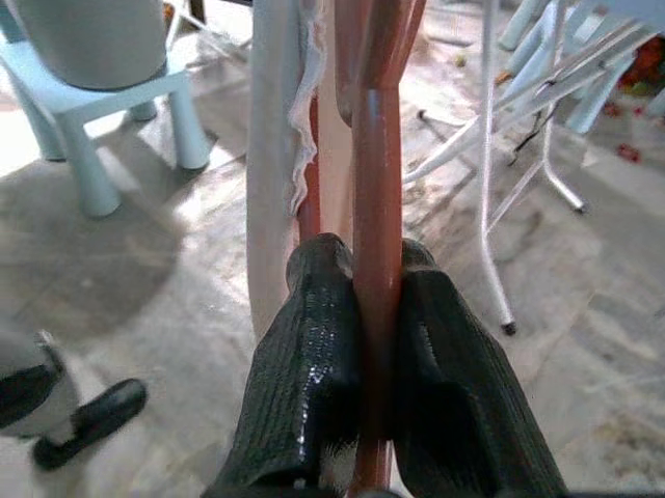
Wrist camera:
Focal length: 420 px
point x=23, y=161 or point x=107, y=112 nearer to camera point x=107, y=112
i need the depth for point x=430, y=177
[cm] 120.7 centimetres
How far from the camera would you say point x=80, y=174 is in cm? 87.9 centimetres
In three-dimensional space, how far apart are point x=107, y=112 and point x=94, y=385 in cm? 52.7 centimetres
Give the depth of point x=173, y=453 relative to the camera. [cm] 72.3 centimetres
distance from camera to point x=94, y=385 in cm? 76.7 centimetres
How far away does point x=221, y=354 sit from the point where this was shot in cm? 82.9 centimetres
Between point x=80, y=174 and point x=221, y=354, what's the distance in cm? 47.6 centimetres
